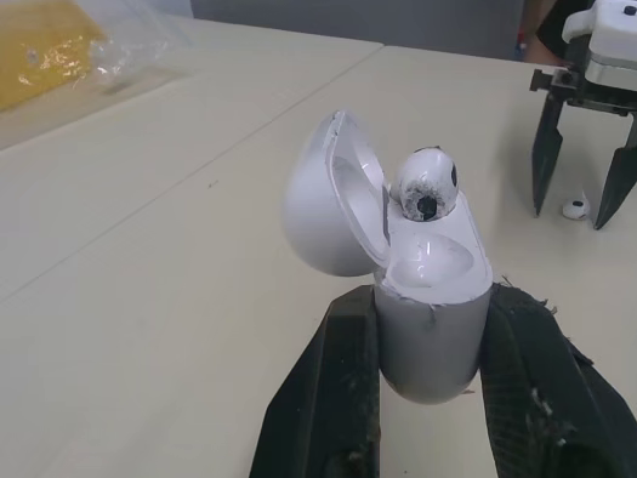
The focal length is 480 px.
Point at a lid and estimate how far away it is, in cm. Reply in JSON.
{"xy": [335, 195], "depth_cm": 7.5}
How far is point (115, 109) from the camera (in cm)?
43.5
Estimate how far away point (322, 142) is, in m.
0.080
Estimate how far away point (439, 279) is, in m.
0.077
